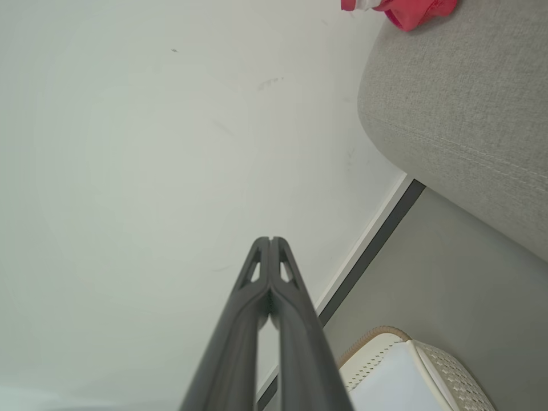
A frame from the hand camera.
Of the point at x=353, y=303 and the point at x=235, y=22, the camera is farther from the point at x=353, y=303.
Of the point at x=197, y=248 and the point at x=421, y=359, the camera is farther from the point at x=197, y=248.
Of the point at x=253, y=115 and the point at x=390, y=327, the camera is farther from the point at x=253, y=115.
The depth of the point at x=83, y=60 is 463 millimeters.
